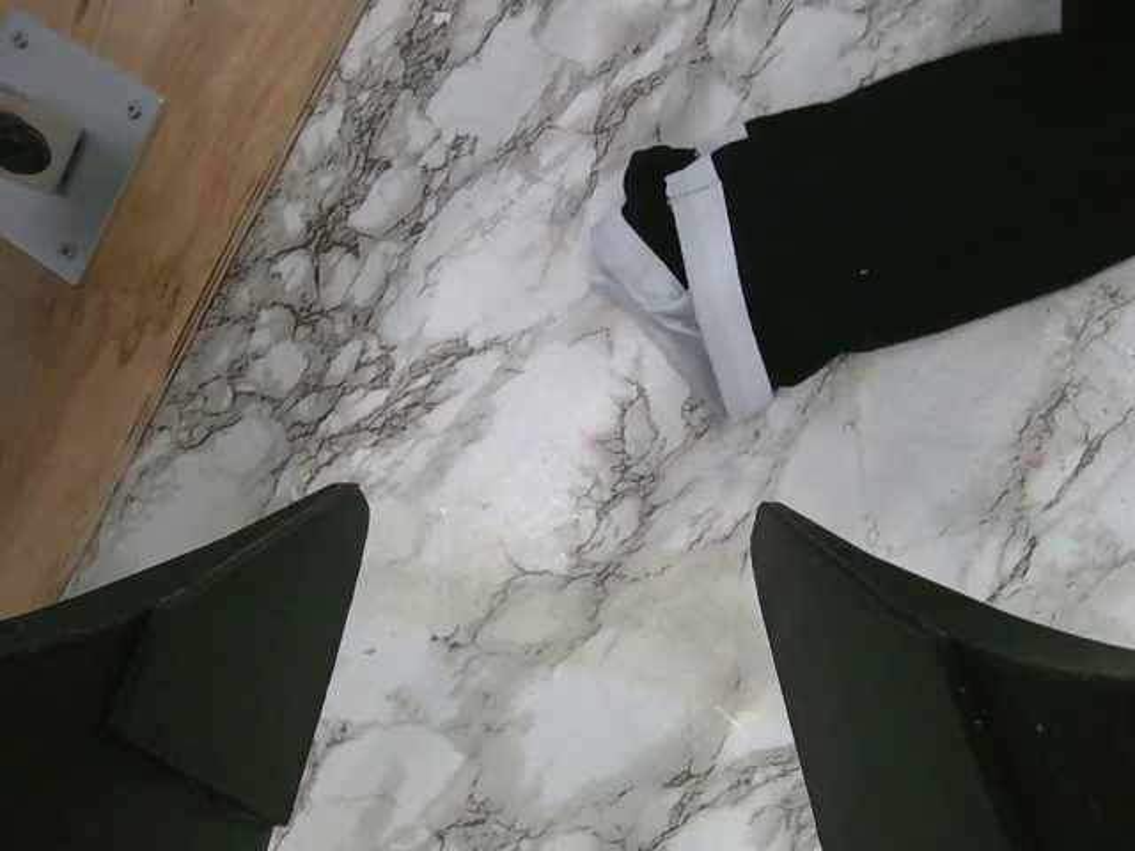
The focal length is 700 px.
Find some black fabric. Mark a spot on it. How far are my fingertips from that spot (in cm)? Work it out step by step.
Where the fingertips would meet: at (542, 521), depth ≈ 14.9 cm
Black fabric: at (924, 202), depth ≈ 25.4 cm
Ahead = object depth - fingertip depth = 25.4 - 14.9 = 10.5 cm
Right of the fingertips ≈ 13.6 cm
Down from the fingertips ≈ -10.4 cm
Straight-line distance = √(ahead² + right² + down²) = √(10.5² + 13.6² + (-10.4)²) = 20.1 cm
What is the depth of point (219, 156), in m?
0.32
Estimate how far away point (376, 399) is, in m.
0.32
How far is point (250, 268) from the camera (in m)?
0.33
